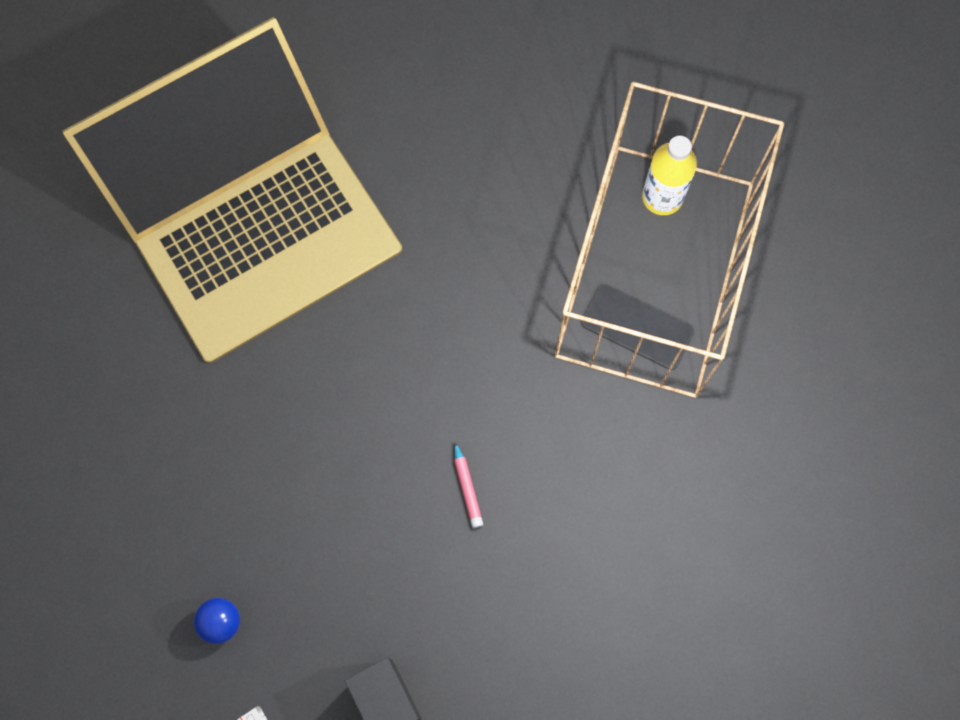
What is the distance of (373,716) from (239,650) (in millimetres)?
228

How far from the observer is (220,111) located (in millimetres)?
1706

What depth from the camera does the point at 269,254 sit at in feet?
5.75

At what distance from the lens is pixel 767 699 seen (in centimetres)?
159.0

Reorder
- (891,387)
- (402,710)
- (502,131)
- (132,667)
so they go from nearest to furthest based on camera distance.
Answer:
(402,710) → (132,667) → (891,387) → (502,131)

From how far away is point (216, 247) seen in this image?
1757 millimetres

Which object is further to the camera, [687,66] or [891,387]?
[687,66]

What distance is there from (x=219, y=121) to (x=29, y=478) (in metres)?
0.57

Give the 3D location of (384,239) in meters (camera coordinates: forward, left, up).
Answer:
(1.759, 0.139, 0.176)

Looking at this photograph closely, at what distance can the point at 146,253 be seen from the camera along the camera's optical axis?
175.5cm

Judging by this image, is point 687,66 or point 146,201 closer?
point 146,201

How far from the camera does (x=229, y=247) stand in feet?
5.76

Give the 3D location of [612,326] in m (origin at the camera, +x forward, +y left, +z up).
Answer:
(1.525, -0.168, 0.042)

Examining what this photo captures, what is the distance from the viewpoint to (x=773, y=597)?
5.336 ft

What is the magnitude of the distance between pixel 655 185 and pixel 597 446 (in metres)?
0.38

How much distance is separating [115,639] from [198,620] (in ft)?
0.44

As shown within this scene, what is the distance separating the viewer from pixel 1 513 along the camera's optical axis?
1662mm
